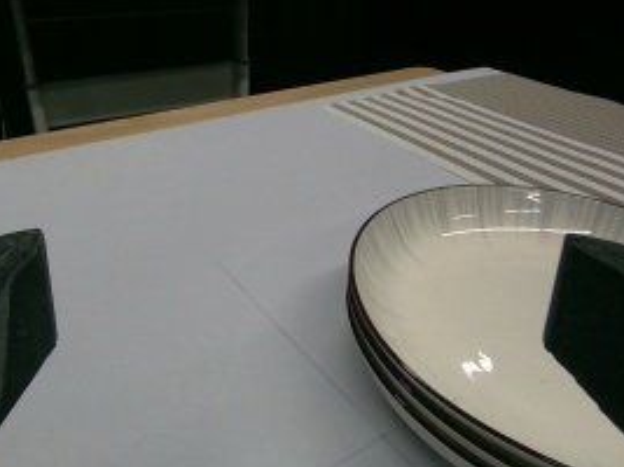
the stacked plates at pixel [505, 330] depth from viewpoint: 25.5 centimetres
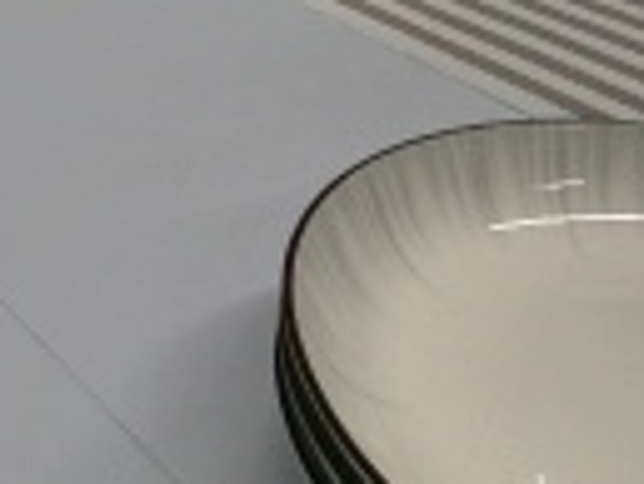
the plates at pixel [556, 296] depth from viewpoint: 29.0 centimetres
